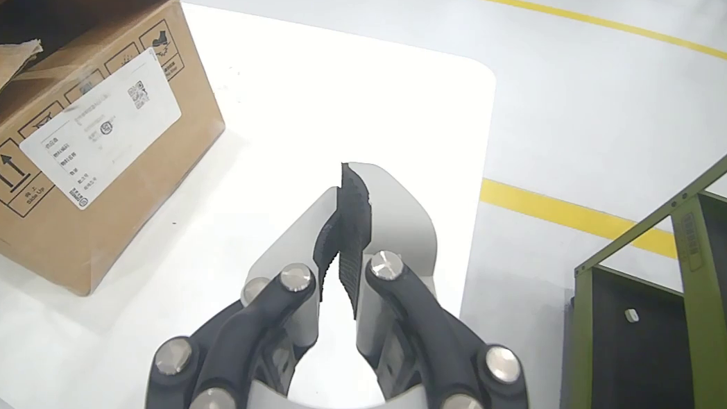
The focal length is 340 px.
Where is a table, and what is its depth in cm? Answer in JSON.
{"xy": [330, 113], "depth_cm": 44.1}
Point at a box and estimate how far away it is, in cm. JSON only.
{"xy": [87, 127], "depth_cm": 25.2}
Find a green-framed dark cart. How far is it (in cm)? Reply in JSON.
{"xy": [648, 362], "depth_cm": 72.3}
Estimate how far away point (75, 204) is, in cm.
26.5
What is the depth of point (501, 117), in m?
1.358
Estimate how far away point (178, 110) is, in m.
0.332
